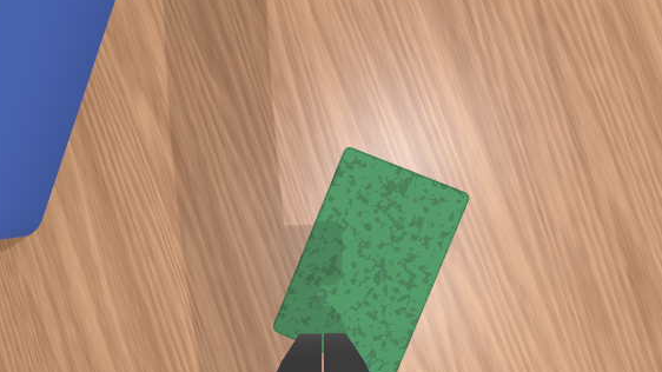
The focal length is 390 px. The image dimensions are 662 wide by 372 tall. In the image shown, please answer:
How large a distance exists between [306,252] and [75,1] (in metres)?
0.16

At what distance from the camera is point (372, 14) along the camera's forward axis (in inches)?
7.78

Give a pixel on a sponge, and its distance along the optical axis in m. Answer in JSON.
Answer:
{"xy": [372, 258], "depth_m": 0.163}

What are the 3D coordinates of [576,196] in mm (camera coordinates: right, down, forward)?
(117, 5, 189)

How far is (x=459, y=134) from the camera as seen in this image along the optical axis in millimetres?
193

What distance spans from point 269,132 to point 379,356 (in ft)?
0.39

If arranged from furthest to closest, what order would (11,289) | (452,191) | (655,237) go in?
(11,289) > (655,237) > (452,191)

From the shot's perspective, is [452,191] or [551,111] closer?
[452,191]

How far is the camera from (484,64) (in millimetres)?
193

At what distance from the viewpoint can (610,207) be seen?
0.19 metres

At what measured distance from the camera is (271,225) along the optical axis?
198 millimetres

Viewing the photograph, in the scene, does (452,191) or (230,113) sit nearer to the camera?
(452,191)

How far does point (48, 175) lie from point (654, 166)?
0.30 m

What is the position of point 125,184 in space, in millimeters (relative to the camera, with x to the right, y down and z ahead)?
(-109, -1, 204)

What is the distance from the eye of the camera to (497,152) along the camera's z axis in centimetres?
19.2

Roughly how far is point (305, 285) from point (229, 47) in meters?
0.13

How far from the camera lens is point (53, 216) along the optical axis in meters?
0.21

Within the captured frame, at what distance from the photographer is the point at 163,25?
20.5cm
